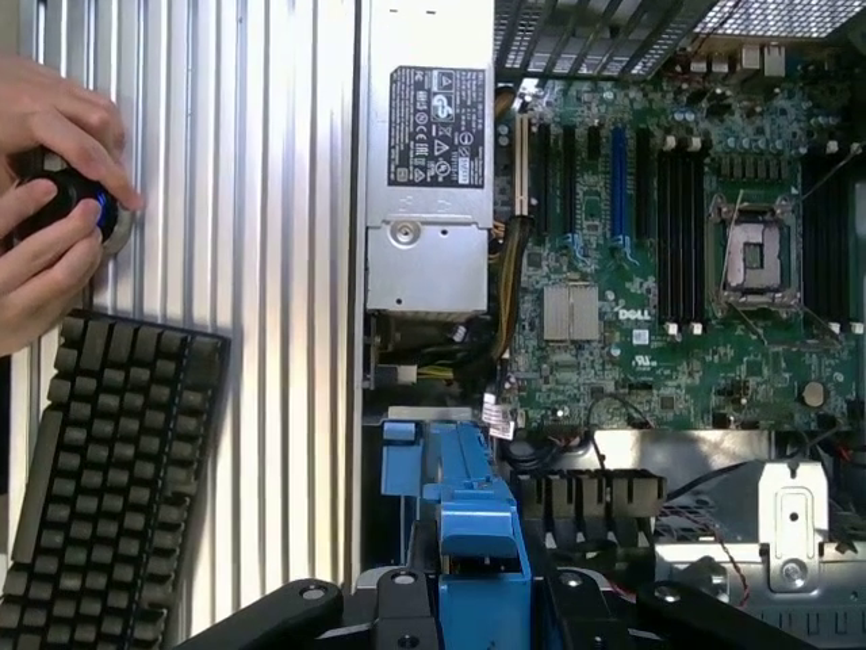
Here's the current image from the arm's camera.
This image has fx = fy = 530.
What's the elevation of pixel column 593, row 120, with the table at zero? 0.0 centimetres
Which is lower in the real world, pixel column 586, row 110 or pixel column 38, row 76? pixel column 586, row 110
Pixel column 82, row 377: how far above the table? 4.5 centimetres
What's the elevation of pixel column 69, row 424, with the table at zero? 4.4 centimetres
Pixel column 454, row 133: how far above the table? 15.7 centimetres
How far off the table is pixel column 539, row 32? 6.4 centimetres
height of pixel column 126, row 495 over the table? 4.4 centimetres
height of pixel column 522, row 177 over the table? 2.1 centimetres
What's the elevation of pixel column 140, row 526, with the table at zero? 4.7 centimetres
